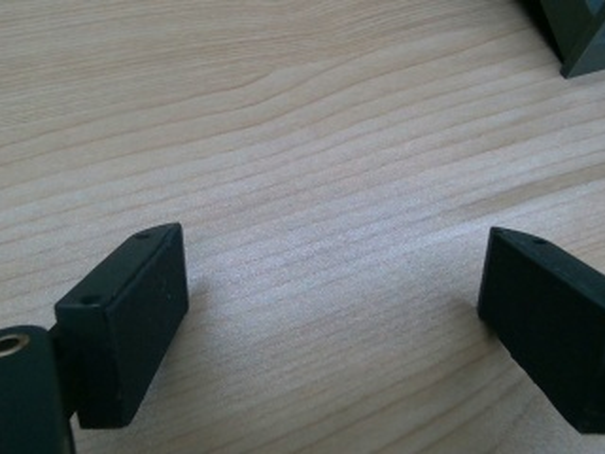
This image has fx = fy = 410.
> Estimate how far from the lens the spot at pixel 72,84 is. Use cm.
It's about 14.8 cm away.
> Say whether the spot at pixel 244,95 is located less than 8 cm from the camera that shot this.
No
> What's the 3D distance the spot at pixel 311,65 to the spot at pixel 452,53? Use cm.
Just about 5.6 cm.
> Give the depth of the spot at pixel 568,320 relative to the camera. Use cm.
Maybe 6.2 cm.
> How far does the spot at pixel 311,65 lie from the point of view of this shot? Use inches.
Its depth is about 6.1 in.
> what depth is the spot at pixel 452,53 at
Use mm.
Looks like 159 mm.
